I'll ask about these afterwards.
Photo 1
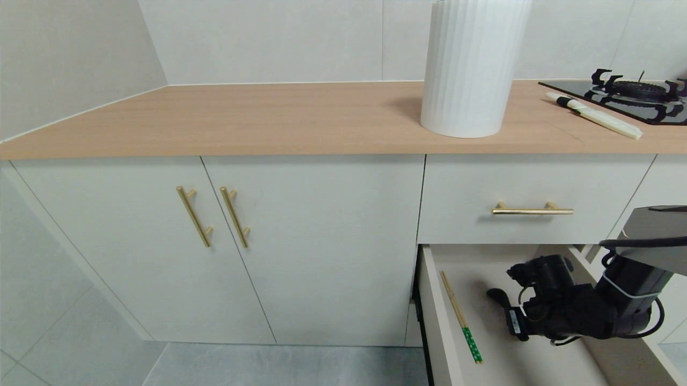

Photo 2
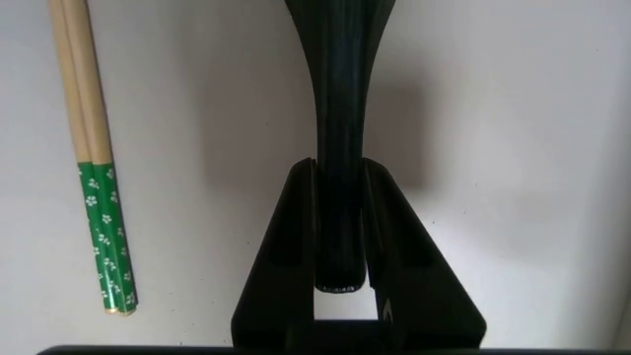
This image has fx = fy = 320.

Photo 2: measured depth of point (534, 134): 5.7 inches
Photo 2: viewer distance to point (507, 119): 5.6 inches
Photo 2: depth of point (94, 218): 5.9 inches
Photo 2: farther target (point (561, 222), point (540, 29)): point (561, 222)
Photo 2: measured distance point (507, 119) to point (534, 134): 0.6 inches
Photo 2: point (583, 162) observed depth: 5.7 inches
